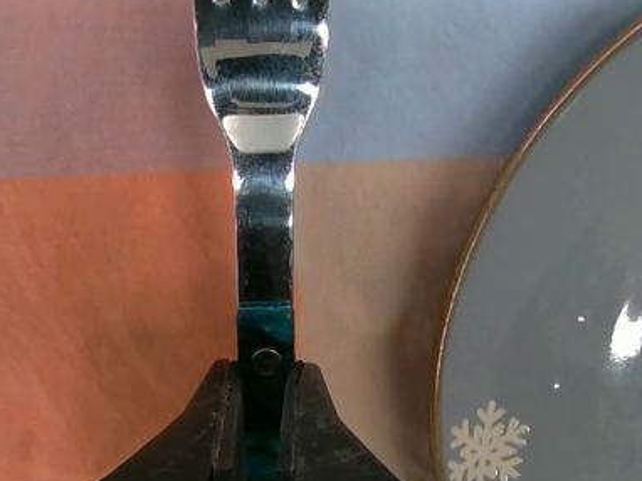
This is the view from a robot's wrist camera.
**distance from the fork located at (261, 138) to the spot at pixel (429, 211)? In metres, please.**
0.054 m.

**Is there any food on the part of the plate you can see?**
No, the visible part of the plate has no food on it.

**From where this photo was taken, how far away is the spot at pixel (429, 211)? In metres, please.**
0.164 m.

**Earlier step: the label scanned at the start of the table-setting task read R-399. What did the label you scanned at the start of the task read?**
The label read R-399.

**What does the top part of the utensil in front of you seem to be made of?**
Shiny metal

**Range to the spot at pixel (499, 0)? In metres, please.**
0.158 m.

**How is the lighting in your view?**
Bright enough, with glossy reflections

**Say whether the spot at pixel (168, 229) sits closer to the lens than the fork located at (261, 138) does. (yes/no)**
No.

